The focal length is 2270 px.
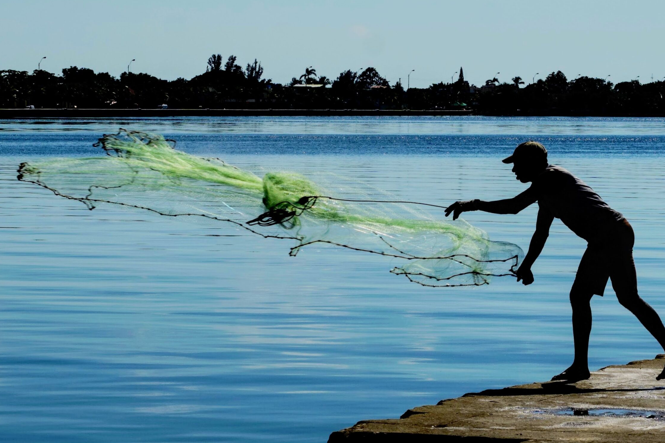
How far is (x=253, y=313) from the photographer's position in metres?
27.4

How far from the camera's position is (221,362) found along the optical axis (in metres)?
21.7

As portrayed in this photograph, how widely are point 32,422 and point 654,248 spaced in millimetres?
24581

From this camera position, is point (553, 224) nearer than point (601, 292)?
No

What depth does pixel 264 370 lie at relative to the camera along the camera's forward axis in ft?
69.1

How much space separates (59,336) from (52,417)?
252 inches

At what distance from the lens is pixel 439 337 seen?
81.3 feet

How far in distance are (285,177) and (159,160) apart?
1.21 m

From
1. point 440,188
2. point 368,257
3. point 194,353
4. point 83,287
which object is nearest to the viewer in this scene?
point 194,353

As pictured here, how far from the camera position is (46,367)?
2135 centimetres

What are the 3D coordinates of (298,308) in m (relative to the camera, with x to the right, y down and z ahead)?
(-0.43, 1.08, 28.24)

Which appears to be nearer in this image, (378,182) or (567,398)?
(567,398)

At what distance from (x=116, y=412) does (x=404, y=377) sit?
3.50 m

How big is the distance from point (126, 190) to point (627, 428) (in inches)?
264

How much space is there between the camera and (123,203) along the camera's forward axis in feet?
59.4

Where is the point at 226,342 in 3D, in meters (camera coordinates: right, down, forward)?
(-1.11, 1.26, 23.67)

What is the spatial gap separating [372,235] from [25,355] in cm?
531

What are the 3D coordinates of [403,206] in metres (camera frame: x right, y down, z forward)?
(0.62, -0.13, 19.84)

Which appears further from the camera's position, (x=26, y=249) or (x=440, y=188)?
(x=440, y=188)

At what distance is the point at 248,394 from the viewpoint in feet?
63.4

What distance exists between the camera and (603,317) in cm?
2763

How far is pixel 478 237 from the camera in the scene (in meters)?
18.4

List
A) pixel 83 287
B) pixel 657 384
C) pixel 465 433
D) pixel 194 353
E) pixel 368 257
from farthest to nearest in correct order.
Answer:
pixel 368 257
pixel 83 287
pixel 194 353
pixel 657 384
pixel 465 433
